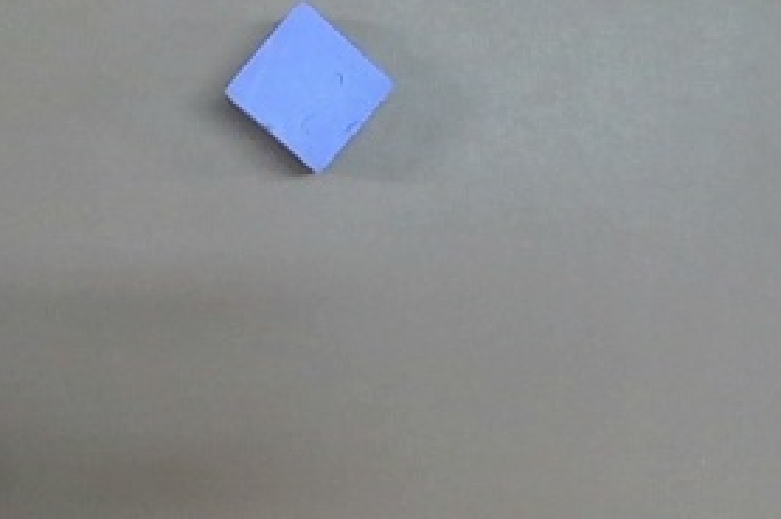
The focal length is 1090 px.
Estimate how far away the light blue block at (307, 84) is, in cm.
51.9
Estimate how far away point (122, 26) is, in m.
0.569
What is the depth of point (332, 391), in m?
0.611
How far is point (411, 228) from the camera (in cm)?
59.7
